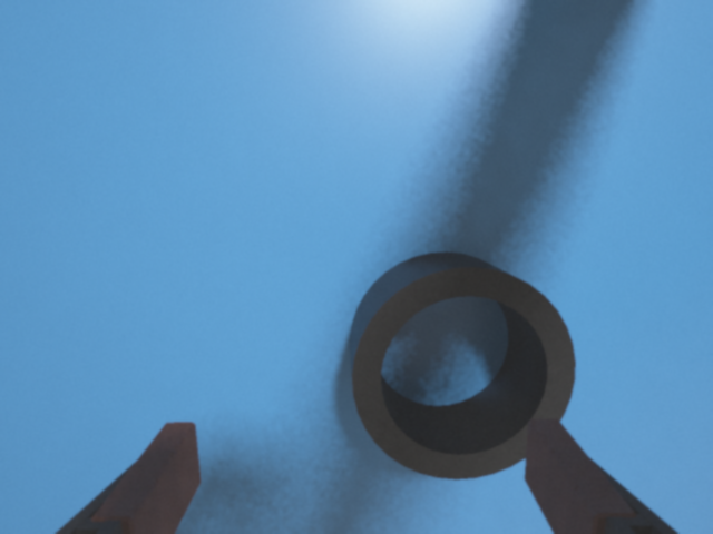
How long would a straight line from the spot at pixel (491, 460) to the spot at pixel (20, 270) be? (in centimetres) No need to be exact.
In the real scene, the spot at pixel (491, 460) and the spot at pixel (20, 270) are separated by 26 centimetres, point to point.
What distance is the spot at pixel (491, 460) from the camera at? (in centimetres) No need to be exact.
In camera coordinates, the spot at pixel (491, 460) has a depth of 21 centimetres.
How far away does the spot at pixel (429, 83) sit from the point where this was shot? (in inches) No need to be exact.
From where the picture was taken, the spot at pixel (429, 83) is about 9 inches away.
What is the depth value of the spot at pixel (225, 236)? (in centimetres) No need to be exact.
The spot at pixel (225, 236) appears at a camera distance of 23 centimetres.
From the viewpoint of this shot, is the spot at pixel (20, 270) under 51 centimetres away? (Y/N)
Y.
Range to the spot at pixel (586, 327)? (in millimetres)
The camera is separated from the spot at pixel (586, 327) by 251 millimetres.
